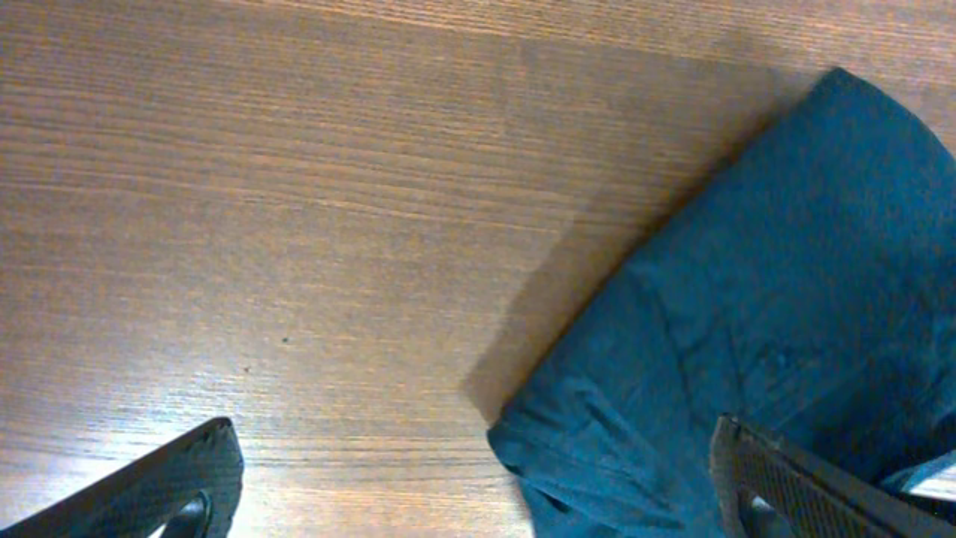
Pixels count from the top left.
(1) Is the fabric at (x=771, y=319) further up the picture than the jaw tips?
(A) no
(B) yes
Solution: B
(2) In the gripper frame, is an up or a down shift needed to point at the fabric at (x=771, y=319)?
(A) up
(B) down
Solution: B
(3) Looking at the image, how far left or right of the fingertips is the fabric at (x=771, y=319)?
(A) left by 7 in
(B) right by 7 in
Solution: B
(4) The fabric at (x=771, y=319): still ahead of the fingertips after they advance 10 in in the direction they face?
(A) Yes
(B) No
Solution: B
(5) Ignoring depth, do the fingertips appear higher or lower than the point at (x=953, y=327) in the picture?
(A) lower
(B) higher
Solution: A
